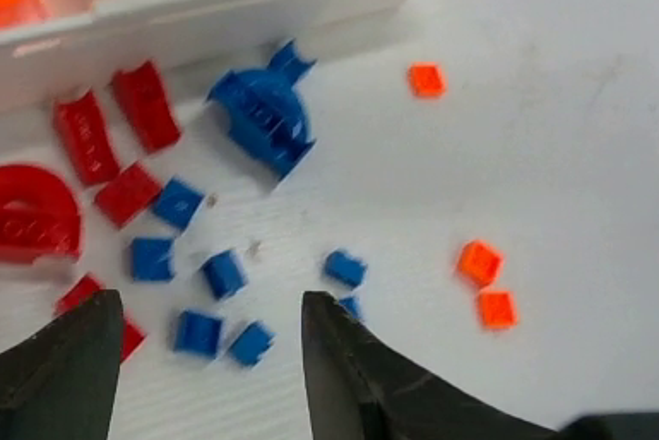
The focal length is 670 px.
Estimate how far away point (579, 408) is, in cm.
30.7
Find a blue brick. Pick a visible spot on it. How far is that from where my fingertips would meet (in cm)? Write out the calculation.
Where the fingertips would meet: pixel (220, 305), depth ≈ 14.9 cm
Blue brick: pixel (177, 206), depth ≈ 27.0 cm
Forward = object depth - fingertip depth = 27.0 - 14.9 = 12.1 cm
Right of the fingertips ≈ -2.2 cm
Down from the fingertips ≈ -2.7 cm
Straight-line distance = sqrt(forward^2 + right^2 + down^2) = sqrt(12.1^2 + (-2.2)^2 + (-2.7)^2) = 12.6 cm
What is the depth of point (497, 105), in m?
0.354
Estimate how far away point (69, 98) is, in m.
0.277
